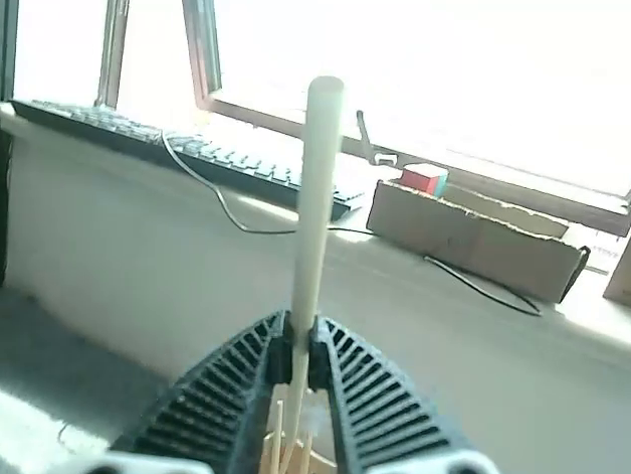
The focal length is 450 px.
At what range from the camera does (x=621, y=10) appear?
1.772 ft

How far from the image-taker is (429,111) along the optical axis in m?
0.727

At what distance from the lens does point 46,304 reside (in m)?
0.677

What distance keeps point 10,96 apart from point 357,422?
669mm

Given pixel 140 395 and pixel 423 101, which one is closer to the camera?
pixel 140 395

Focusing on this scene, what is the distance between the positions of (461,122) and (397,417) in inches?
27.35

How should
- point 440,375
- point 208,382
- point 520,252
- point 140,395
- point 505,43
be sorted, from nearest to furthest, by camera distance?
point 208,382 → point 520,252 → point 440,375 → point 140,395 → point 505,43

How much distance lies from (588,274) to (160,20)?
73.8 cm

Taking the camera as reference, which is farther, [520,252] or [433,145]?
[433,145]

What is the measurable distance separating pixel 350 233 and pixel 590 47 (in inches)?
17.04

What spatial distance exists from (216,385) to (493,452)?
422 millimetres

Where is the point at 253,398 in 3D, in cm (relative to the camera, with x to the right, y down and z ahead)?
(-1.3, 3.3, 9.4)

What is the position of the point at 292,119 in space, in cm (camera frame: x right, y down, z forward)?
(-4.1, -21.6, 83.4)

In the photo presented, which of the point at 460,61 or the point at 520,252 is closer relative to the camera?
the point at 520,252

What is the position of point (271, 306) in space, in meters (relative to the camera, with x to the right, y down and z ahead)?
(-0.049, 0.077, 0.505)

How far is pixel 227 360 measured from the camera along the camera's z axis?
0.106 meters

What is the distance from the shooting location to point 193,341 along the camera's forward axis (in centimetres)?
57.1

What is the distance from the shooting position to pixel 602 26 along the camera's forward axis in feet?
1.834

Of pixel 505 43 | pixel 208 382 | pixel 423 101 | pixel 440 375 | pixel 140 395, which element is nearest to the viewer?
pixel 208 382

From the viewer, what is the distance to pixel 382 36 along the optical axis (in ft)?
2.290

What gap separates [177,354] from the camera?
58.8 centimetres

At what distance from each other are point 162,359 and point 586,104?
2.191 feet

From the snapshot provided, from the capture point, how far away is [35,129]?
0.550 m
